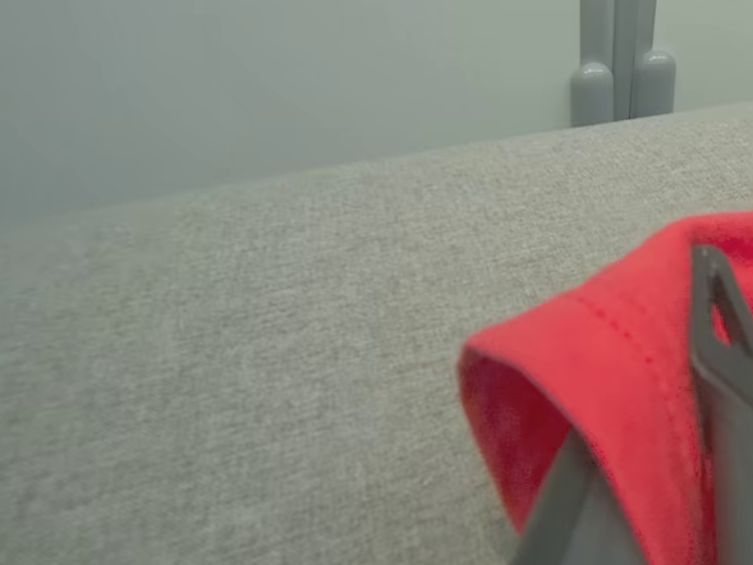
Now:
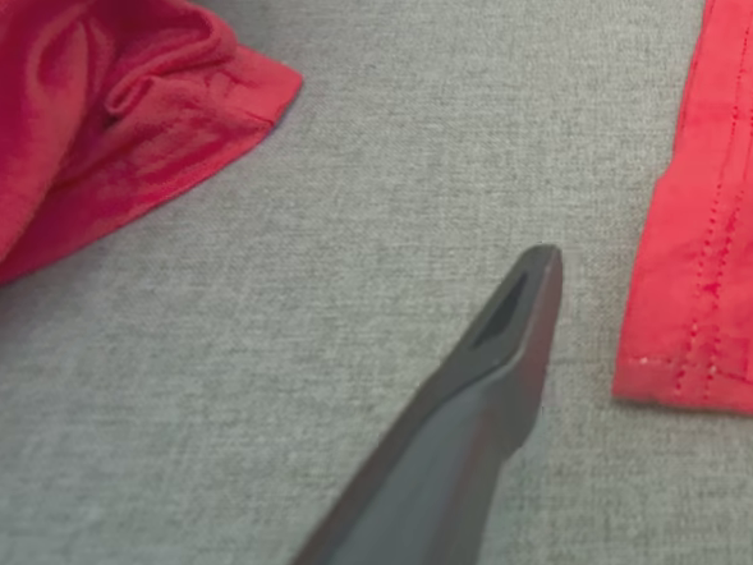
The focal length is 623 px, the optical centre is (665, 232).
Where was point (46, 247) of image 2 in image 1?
out of view
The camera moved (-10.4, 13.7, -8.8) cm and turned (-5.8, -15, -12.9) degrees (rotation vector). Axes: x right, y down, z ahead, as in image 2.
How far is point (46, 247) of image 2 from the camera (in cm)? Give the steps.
Same point in image 1: out of view, so can't triangulate
Depth by eye ≈ 12.5 cm
